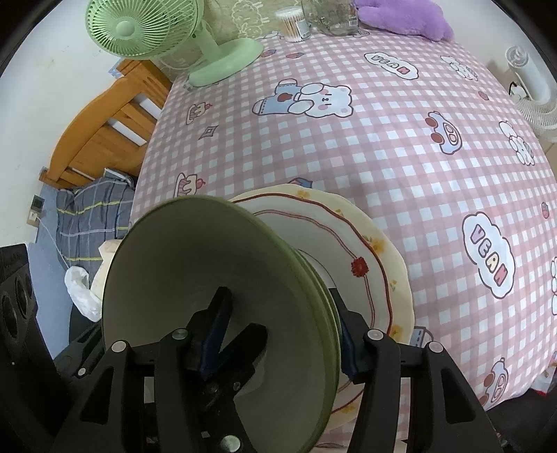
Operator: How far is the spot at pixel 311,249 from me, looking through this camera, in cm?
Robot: 15.1 cm
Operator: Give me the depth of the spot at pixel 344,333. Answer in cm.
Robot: 7.7 cm
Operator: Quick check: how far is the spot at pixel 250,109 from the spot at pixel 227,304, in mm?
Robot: 264 mm
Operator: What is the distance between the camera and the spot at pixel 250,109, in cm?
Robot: 25.9 cm
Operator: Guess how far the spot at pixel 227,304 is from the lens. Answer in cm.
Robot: 10.3 cm
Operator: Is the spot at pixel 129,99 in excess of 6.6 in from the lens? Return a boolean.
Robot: True
